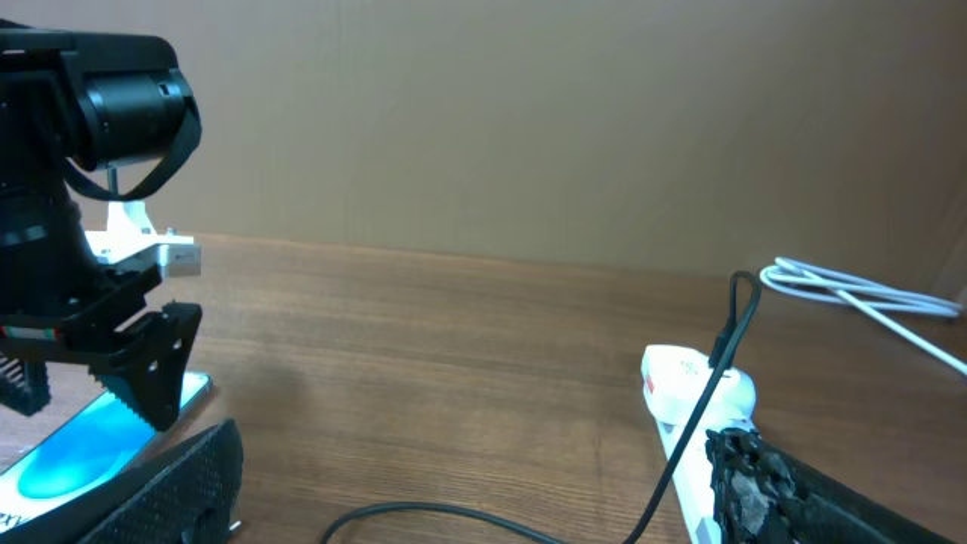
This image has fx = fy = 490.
How deep is the phone relative to the fingertips, in the gripper's pointing direction? Report lengths in m. Round it. Digits only.
Answer: 0.17
What's the lateral misalignment of the phone relative to the jaws? Report lengths in m. Round it.
Answer: 0.25 left
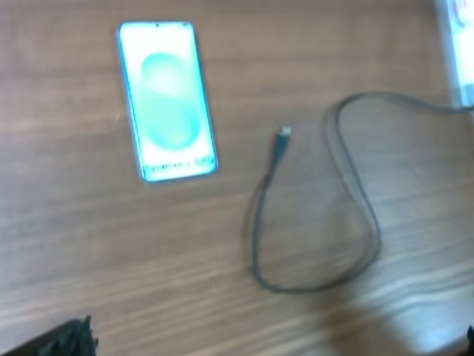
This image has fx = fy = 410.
How deep is the phone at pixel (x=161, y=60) relative to the fingertips, in the gripper's pointing direction? Report lengths in m. Round it. Digits only.
Answer: 0.34
What's the lateral misalignment of the phone relative to the jaws? Report lengths in m. Round it.
Answer: 0.12 left
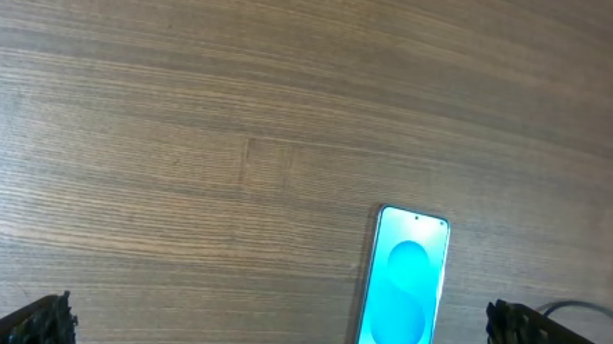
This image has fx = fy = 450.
How deep is the phone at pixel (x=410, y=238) relative to the fingertips, in the gripper's pointing direction? Report lengths in m. Round it. Digits only.
Answer: 0.25
What's the lateral misalignment of the phone relative to the jaws? Report lengths in m. Round it.
Answer: 0.10 right
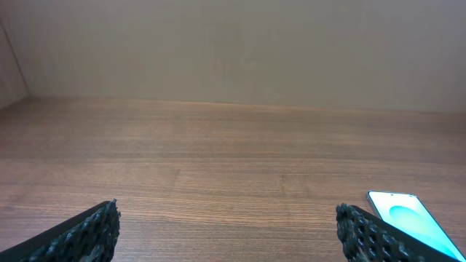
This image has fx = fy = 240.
How deep is the phone relative to the fingertips, in the gripper's pointing direction? Report lengths in m. Round it. Digits only.
Answer: 0.17
What's the lateral misalignment of the phone relative to the jaws? Report lengths in m. Round it.
Answer: 0.23 right
